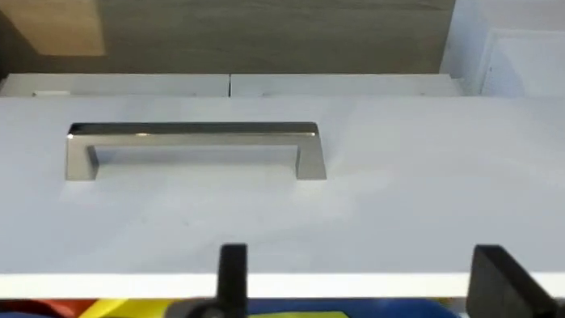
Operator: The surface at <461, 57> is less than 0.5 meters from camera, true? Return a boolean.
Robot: false
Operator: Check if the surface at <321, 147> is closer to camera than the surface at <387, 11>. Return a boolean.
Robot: true
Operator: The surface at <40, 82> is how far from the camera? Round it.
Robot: 1.03 meters from the camera.
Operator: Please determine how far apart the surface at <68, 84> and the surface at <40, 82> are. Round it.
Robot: Somewhere around 0.06 meters.
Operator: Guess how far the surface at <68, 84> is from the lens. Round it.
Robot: About 1.01 meters.
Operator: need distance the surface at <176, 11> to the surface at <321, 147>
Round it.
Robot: About 0.83 meters apart.
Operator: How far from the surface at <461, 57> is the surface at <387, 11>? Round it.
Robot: 0.16 meters or so.
